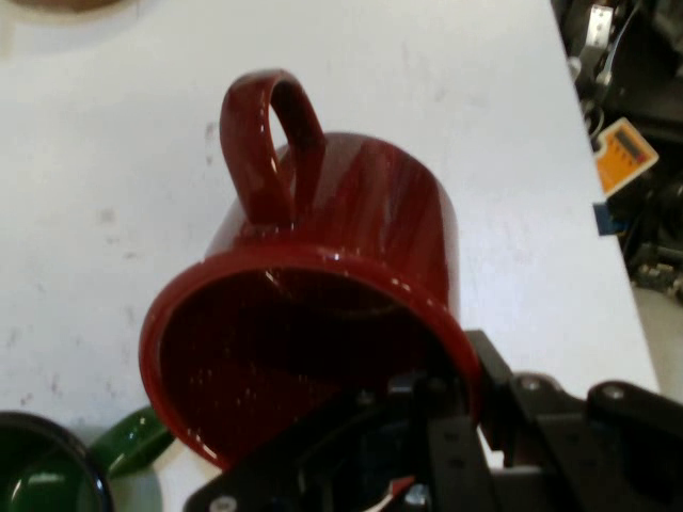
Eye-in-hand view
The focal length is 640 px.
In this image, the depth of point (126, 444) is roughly 260 millimetres.
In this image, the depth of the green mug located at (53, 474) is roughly 305 millimetres.
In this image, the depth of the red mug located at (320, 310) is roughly 234 millimetres.
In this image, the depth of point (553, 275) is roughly 317 millimetres.
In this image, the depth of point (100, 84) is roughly 360 millimetres.
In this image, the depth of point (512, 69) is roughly 346 millimetres.
